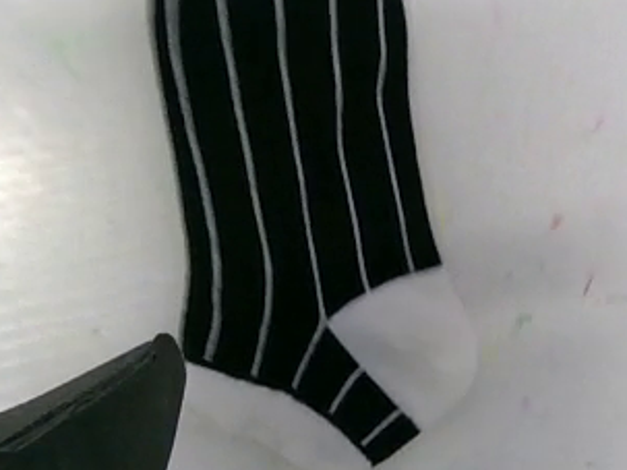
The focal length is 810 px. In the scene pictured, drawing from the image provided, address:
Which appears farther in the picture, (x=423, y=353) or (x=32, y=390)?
(x=423, y=353)

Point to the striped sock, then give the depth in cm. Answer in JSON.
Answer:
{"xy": [286, 160], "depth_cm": 26.5}

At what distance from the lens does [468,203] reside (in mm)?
284

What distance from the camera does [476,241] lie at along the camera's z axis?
28.4 centimetres

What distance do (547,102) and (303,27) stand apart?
3.69 inches

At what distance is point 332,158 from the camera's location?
26.8cm

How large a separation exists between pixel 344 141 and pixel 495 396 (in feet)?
0.346

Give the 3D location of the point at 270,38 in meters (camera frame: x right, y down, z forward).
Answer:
(-0.013, -0.062, 0.264)

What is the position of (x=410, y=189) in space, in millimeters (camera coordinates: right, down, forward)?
(34, -16, 278)

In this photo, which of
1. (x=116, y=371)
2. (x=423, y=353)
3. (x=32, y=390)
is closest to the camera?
(x=116, y=371)

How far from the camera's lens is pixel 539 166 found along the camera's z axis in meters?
0.290

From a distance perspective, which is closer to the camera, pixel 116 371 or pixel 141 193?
pixel 116 371

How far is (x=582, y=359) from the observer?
0.960ft

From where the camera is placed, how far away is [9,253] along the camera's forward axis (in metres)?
0.253

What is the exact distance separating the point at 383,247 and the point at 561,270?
2.78 inches

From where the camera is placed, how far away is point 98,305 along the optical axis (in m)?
0.258

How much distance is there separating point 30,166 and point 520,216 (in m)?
0.161

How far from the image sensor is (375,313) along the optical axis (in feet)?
0.904
